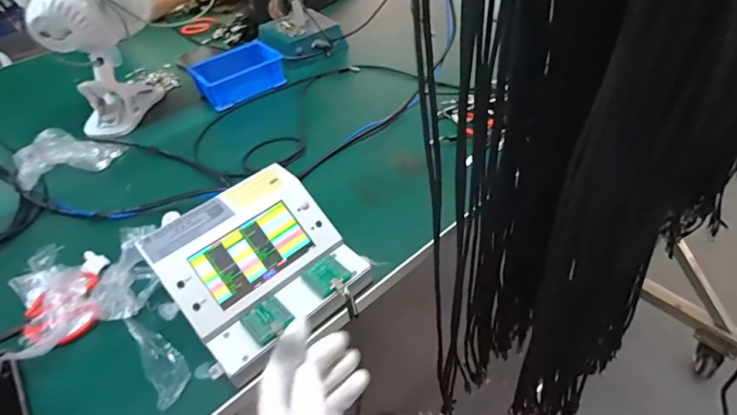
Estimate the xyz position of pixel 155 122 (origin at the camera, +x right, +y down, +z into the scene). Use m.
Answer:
(-0.356, -0.144, 0.779)

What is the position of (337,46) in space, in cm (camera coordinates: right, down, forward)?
(-6.0, -31.9, 89.5)

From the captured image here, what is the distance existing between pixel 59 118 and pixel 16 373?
548mm

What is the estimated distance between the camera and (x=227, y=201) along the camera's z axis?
49.3 centimetres

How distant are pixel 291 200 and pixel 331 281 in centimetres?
10.1

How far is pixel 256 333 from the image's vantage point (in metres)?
0.435

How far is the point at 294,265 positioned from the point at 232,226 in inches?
2.95

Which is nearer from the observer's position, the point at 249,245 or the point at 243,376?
the point at 243,376

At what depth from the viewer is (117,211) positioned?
0.618 m

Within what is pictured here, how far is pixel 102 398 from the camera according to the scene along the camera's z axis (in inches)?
18.36

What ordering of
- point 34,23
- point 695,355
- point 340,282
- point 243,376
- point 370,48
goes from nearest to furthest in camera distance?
point 243,376 < point 340,282 < point 34,23 < point 370,48 < point 695,355

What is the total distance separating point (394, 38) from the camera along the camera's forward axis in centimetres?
83.6

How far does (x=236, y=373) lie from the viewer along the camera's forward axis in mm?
415

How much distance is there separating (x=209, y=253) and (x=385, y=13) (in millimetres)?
568

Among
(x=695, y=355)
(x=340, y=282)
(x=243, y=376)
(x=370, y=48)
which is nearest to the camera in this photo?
(x=243, y=376)

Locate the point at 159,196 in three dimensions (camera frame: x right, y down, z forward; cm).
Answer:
(-28.2, -1.6, 63.0)

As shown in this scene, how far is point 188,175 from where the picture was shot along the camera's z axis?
66.0cm

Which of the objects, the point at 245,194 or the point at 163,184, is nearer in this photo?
the point at 245,194

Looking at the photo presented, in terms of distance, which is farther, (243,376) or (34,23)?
(34,23)

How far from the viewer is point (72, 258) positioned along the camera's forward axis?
0.564 meters

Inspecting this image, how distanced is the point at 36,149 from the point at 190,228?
14.45 inches

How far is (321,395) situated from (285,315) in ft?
0.485

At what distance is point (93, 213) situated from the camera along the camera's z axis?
0.625 meters
